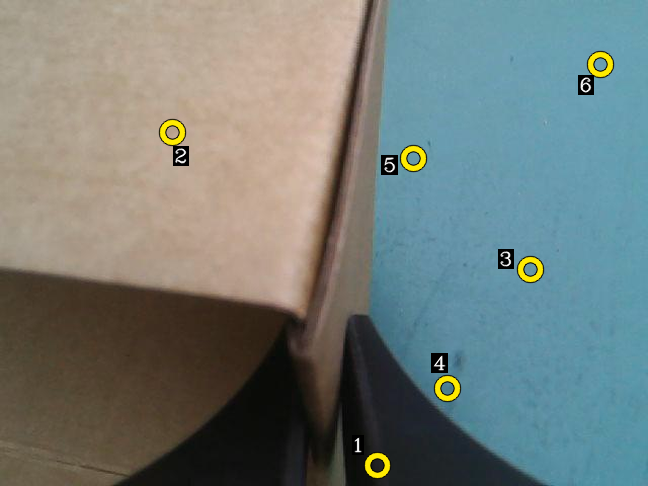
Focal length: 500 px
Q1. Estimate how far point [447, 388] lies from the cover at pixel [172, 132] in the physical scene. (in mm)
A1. About 255 millimeters.

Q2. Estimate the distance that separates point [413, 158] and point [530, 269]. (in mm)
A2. About 103 millimeters.

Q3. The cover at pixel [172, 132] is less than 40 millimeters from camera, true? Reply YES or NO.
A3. NO.

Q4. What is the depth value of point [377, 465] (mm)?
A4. About 64 millimeters.

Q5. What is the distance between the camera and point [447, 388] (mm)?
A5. About 295 millimeters.

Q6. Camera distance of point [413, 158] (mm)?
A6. About 341 millimeters.

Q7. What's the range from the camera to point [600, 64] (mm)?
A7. About 351 millimeters.

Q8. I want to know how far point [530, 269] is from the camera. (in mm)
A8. About 311 millimeters.

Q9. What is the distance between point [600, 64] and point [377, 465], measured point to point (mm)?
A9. About 369 millimeters.

